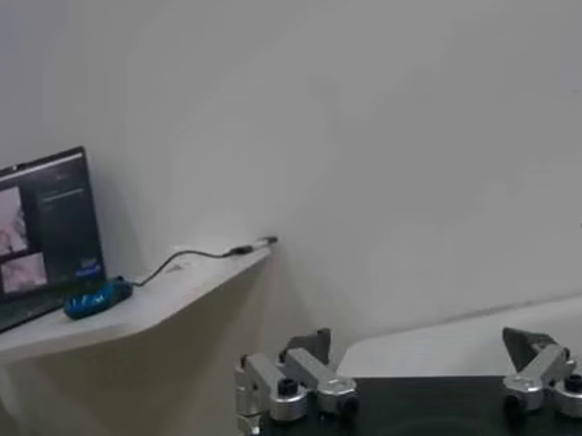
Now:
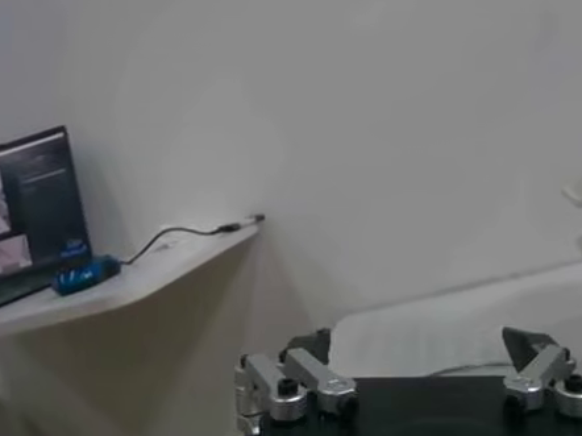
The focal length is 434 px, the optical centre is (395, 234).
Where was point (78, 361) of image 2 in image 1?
[88, 379]
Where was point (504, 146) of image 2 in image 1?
[521, 173]
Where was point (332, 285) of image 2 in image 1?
[343, 309]
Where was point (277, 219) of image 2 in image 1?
[288, 241]
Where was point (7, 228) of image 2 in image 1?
[24, 246]
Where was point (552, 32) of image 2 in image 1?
[570, 58]
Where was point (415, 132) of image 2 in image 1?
[430, 157]
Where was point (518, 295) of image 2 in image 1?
[533, 325]
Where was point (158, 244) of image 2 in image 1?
[171, 265]
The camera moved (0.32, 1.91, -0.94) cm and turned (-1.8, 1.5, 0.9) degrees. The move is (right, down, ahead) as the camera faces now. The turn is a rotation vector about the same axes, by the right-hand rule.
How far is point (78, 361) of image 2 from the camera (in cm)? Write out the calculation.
In image 1: (88, 379)
Lens distortion: small
With the camera's turn undone = (88, 379) rotated by (1.8, -1.5, -0.9) degrees = (76, 372)
Disparity in y = 372 - 361 = 11 px
Pixels from centre = 372 - 234 = 138 px
Depth = (focal length · move down - pixels from centre · move ahead) / disparity = (434 · 1.91 - 138 · (-0.94)) / 11 = (828.94 - (-129.72)) / 11 = 958.66 / 11 = 87.2 cm
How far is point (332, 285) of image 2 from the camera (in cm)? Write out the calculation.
In image 1: (343, 309)
Lens distortion: small
With the camera's turn undone = (343, 309) rotated by (1.8, -1.5, -0.9) degrees = (333, 296)
Disparity in y = 296 - 285 = 11 px
Pixels from centre = 296 - 234 = 62 px
Depth = (focal length · move down - pixels from centre · move ahead) / disparity = (434 · 1.91 - 62 · (-0.94)) / 11 = (828.94 - (-58.28)) / 11 = 887.22 / 11 = 80.7 cm
